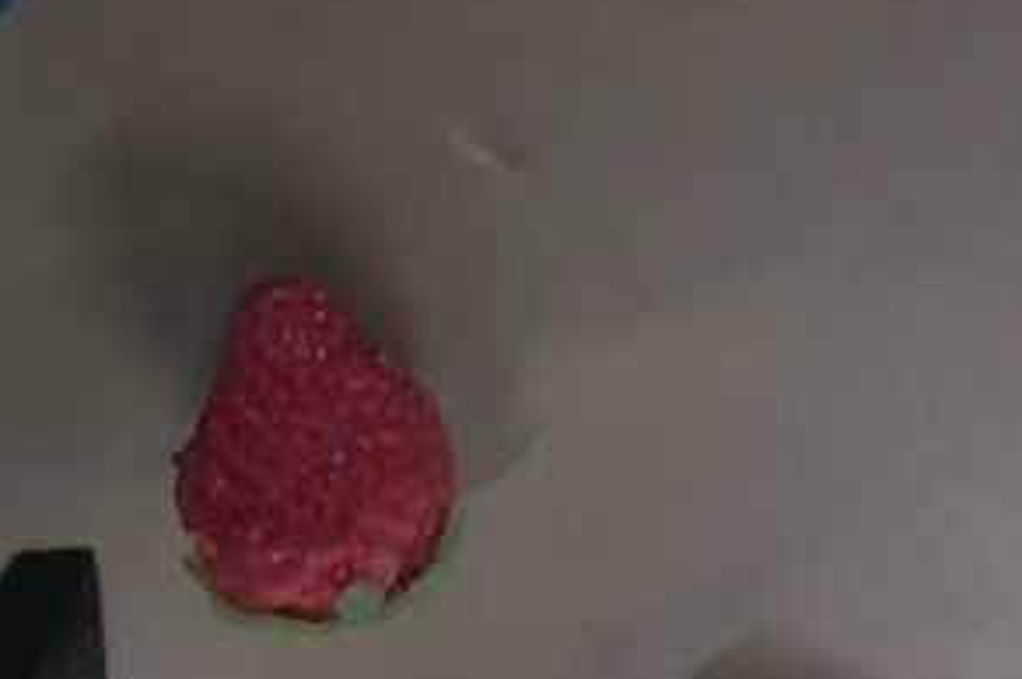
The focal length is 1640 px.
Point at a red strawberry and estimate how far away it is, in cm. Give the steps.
Pixel: (313, 470)
Endpoints: (263, 611), (370, 349)
Span in the image = sqrt((370 - 263)^2 + (611 - 349)^2) = 283 px
True span: about 3.0 cm
Depth = focal length * true span / span in the image = 1640 * 3.0 / 283 = 17.4 cm
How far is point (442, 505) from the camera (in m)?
0.177
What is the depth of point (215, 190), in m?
0.179
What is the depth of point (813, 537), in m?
0.200
